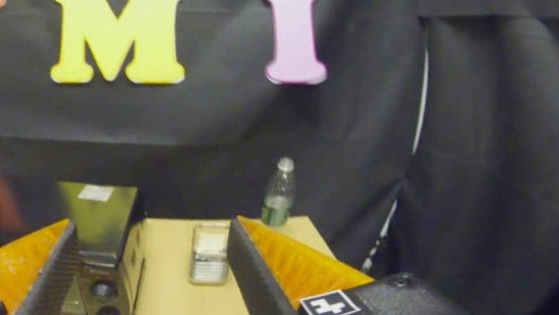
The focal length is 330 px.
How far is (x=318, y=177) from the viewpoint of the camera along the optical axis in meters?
0.975

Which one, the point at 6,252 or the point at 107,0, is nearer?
the point at 6,252

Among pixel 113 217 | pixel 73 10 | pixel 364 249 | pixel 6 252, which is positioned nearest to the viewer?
pixel 6 252

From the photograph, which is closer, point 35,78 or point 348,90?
point 35,78

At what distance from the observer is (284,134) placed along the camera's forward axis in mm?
887

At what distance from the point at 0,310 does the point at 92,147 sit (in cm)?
78.9

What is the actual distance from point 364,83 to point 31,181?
2.922ft

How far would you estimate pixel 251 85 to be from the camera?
2.654ft

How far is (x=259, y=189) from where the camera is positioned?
92.3cm

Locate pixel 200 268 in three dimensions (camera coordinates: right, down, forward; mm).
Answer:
(-122, 230, 537)

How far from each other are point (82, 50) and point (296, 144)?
2.129 feet

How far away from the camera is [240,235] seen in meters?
0.137

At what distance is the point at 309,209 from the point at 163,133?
1.728 ft

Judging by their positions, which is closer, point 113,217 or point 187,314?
point 113,217

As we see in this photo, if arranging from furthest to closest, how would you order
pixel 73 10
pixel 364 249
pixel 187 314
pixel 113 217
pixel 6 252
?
pixel 364 249
pixel 73 10
pixel 187 314
pixel 113 217
pixel 6 252

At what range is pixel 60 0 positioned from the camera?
57.0 cm

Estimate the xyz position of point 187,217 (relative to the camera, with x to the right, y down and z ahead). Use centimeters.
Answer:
(-25.0, 20.0, 88.1)

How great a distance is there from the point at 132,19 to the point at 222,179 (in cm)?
54.4

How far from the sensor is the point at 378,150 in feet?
3.322

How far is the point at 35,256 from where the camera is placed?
0.092 m

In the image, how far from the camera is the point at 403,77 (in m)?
0.953

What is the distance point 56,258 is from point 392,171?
1.085m

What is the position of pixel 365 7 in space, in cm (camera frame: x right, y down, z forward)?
(30.1, -47.4, 85.2)
